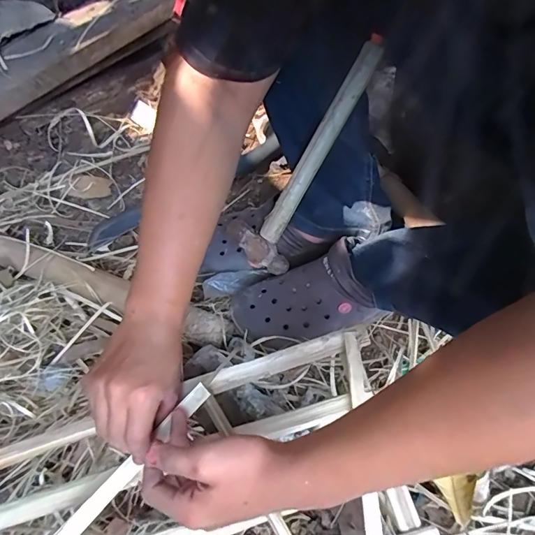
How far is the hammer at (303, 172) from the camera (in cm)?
49.1
